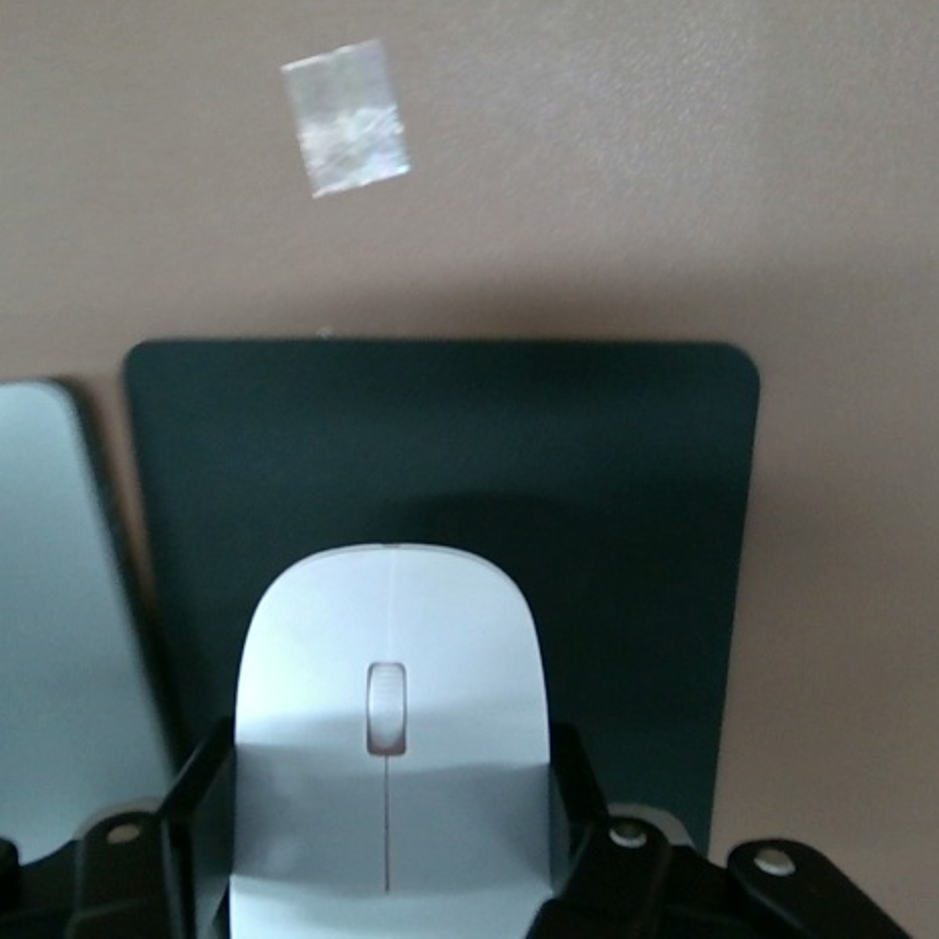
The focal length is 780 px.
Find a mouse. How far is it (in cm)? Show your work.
Location: (389, 726)
Edge pixels: (236, 742), (547, 739)
Apparent size = sqrt((547 - 236)**2 + (742 - 739)**2) = 311 px
Real size ~ 5.6 cm
Distance from the camera = focal length * real size / apparent size = 780 * 5.6 / 311 = 14.0 cm
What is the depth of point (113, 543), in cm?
21.1
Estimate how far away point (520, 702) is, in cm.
14.0
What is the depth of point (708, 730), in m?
0.212
